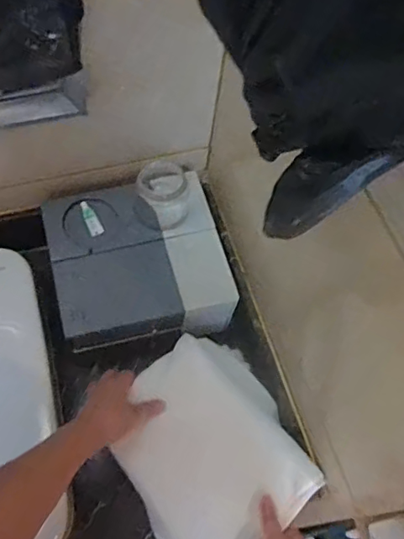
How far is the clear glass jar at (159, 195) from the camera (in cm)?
79.5
